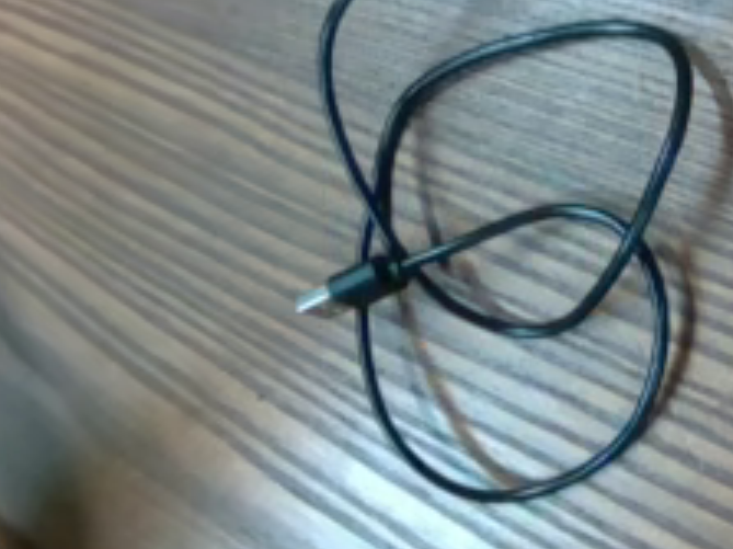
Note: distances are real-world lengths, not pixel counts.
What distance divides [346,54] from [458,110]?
3.9 centimetres

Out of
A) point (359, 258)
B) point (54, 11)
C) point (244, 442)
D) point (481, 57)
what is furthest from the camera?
point (54, 11)

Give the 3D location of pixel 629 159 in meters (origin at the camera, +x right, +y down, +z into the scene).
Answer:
(0.060, -0.026, 0.241)

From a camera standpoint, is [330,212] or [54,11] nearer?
[330,212]

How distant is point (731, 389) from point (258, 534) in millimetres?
165

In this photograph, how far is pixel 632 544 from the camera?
25.1 centimetres

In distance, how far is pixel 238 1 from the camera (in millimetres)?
312

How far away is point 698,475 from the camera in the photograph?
0.24 metres

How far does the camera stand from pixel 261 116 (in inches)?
12.27

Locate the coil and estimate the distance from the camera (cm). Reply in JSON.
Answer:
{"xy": [425, 261], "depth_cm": 26.9}

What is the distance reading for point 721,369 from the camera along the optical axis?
0.23 meters

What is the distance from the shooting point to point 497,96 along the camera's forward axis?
0.26m

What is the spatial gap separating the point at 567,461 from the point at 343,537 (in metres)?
0.08

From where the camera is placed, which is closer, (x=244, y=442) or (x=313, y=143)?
(x=313, y=143)

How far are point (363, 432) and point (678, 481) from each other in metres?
0.10

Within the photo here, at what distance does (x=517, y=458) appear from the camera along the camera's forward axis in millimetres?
269

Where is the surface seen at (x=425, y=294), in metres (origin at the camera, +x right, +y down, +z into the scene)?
(0.016, 0.006, 0.282)

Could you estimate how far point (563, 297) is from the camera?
0.26m
